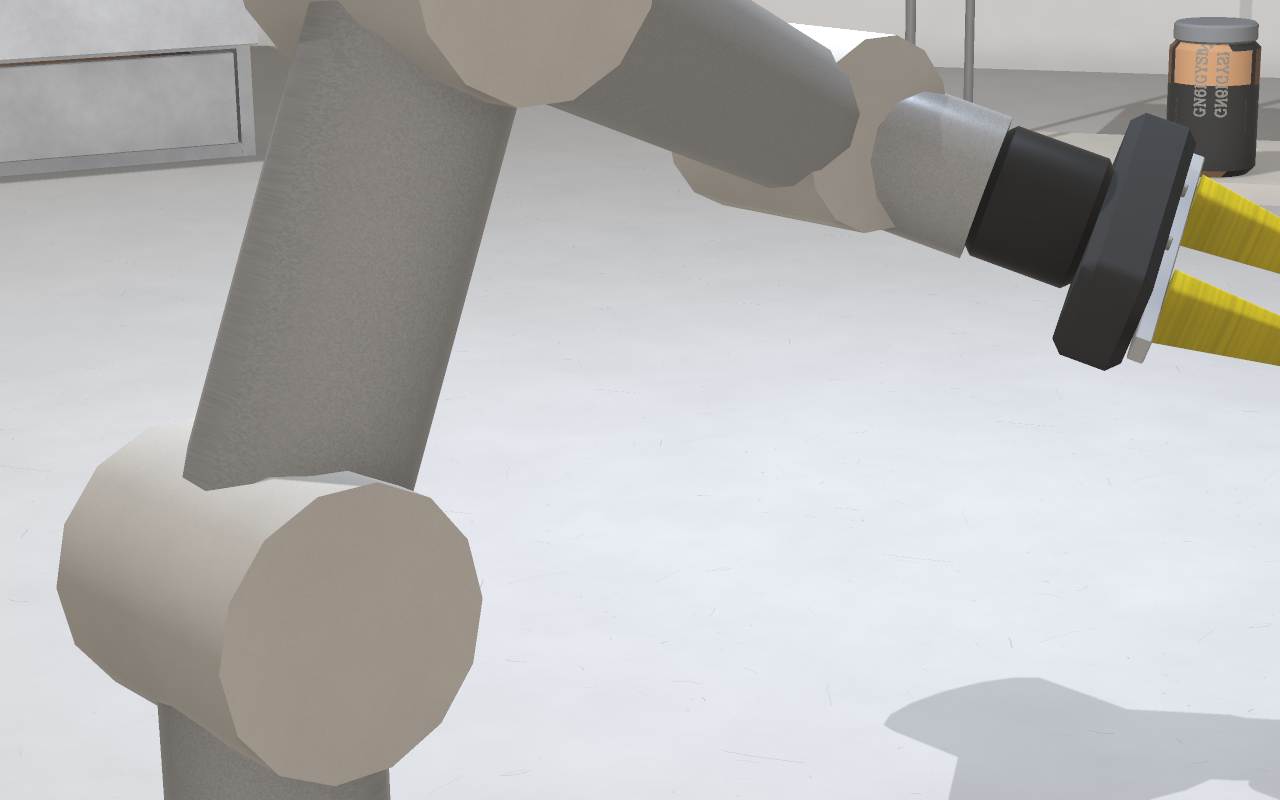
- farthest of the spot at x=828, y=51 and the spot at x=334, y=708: spot at x=828, y=51
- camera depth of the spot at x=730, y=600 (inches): 42.1
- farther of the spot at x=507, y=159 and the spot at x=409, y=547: spot at x=507, y=159
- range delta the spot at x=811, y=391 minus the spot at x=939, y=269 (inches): -12.5
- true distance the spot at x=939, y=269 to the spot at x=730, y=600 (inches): 27.6
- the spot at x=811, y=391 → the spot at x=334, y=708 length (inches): 34.3
